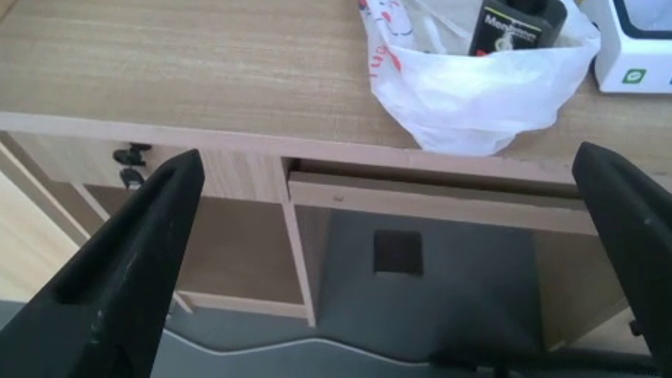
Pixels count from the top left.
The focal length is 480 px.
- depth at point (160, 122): 17 inches
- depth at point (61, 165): 20 inches
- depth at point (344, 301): 41 inches
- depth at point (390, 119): 17 inches
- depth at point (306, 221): 27 inches
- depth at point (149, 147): 18 inches
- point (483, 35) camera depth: 16 inches
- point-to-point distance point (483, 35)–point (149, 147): 13 inches
